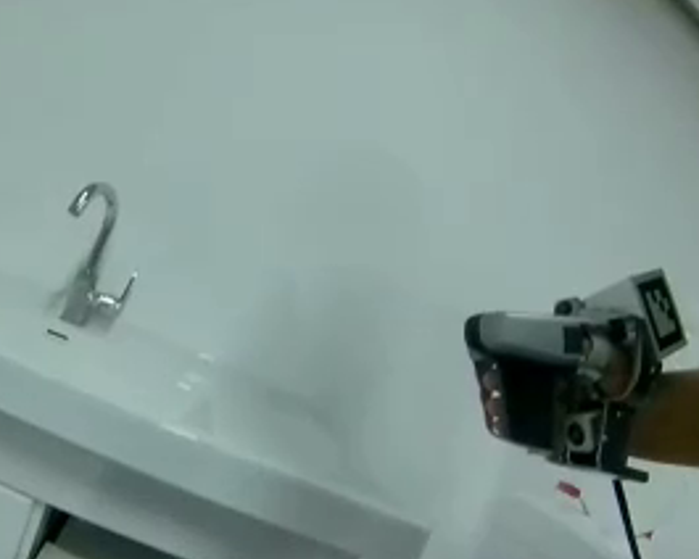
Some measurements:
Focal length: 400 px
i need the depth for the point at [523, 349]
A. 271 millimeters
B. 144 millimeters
A
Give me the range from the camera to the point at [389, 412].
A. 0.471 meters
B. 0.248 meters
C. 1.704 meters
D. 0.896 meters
D
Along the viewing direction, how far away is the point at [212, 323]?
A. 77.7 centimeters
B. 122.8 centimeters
A
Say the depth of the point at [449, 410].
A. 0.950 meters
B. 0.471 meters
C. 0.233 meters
A
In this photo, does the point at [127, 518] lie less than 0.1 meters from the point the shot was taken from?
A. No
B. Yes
A
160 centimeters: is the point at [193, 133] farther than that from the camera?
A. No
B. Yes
A
